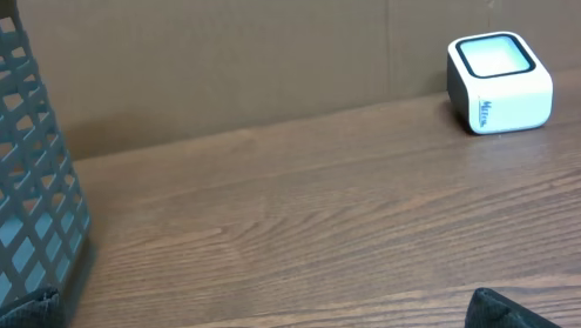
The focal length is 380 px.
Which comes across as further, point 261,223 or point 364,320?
point 261,223

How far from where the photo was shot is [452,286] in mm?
295

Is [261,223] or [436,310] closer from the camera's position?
[436,310]

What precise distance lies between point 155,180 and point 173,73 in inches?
6.96

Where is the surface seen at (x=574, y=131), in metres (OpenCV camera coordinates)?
(0.323, -0.037, 0.459)

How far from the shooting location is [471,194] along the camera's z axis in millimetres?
386

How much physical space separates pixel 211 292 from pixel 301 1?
416 mm

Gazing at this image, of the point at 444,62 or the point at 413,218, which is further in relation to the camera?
the point at 444,62

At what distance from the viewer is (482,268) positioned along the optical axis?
306 millimetres

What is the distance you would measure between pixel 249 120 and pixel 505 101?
35.7 centimetres

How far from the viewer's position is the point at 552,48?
23.72 inches

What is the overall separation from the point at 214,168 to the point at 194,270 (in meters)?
0.195

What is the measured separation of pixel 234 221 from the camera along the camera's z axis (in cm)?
40.6

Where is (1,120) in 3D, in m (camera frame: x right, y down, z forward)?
(-0.200, -0.030, 0.247)

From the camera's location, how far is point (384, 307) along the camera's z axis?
11.23 inches

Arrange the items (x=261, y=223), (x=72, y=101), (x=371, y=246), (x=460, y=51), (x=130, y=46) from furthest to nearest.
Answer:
(x=72, y=101) > (x=130, y=46) > (x=460, y=51) > (x=261, y=223) > (x=371, y=246)

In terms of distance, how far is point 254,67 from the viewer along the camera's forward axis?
58.6cm

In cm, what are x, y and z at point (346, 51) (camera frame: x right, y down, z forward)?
(8.3, -16.9, 58.4)

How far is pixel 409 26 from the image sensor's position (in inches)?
22.55

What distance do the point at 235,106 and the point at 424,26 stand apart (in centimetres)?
30.5

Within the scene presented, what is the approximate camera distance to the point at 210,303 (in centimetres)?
31.0

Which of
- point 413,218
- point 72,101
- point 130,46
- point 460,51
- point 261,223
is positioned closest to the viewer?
point 413,218

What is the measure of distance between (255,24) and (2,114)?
1.245 feet
